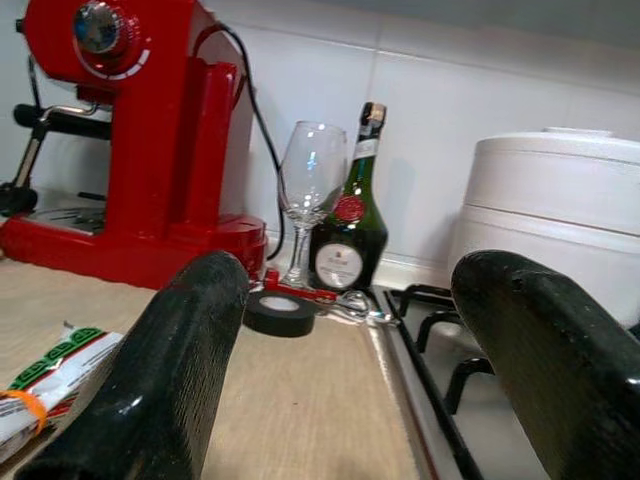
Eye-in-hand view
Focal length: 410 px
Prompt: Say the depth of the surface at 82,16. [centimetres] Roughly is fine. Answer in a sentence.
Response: I'd estimate 36 centimeters.

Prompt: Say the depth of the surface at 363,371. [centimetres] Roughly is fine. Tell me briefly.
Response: Somewhere near 32 centimeters.

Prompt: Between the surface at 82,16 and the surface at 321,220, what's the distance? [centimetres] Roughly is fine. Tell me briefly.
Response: roughly 30 centimeters

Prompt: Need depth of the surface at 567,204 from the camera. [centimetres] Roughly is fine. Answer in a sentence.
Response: The depth is 36 centimeters.

